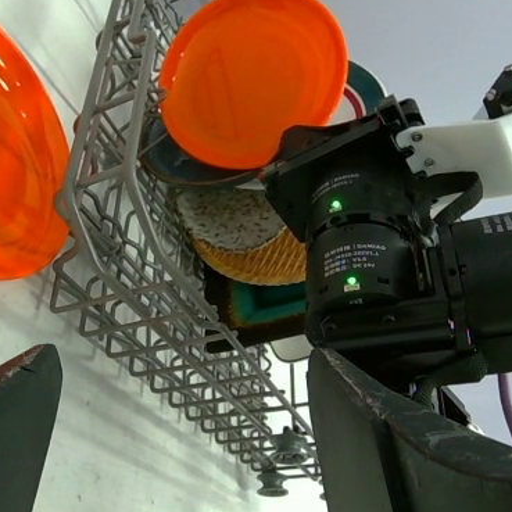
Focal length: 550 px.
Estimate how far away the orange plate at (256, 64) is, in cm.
40.5
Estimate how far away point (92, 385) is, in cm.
34.5
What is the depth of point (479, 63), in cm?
64.9
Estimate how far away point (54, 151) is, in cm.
33.1
